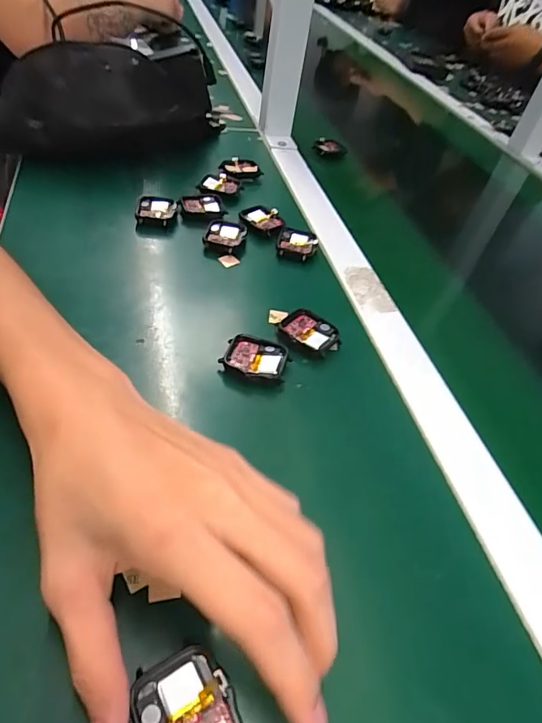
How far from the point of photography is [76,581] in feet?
0.597

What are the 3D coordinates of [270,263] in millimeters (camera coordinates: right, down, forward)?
(0, -93, 429)

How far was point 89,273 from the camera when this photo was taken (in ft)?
1.278

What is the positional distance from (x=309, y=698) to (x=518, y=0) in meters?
1.511

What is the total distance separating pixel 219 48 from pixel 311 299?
919 millimetres

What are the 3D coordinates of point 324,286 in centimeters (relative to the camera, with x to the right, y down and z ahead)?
(5.0, -7.1, 42.2)

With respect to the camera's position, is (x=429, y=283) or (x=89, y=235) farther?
(x=429, y=283)

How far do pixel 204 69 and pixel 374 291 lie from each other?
40.0 centimetres

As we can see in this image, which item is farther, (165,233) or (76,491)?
(165,233)

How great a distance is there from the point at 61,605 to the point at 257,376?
17.6cm

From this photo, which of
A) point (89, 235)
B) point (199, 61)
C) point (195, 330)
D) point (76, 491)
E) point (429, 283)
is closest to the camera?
point (76, 491)

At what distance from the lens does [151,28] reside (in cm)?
87.5

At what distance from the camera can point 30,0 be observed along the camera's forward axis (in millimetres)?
607

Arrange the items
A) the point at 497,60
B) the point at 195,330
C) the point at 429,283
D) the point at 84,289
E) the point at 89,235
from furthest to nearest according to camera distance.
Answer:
the point at 497,60, the point at 429,283, the point at 195,330, the point at 89,235, the point at 84,289

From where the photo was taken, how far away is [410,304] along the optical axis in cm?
104.3

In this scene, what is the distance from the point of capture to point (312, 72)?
1.625m

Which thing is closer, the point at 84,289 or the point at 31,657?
the point at 31,657

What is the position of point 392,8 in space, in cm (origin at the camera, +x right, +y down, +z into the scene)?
(41.9, -121.7, 154.8)

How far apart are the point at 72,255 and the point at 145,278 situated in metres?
0.077

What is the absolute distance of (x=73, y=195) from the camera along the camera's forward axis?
46.4 centimetres

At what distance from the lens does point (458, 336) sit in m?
1.054

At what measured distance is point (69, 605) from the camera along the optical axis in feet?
0.591

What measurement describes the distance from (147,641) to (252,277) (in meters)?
0.305
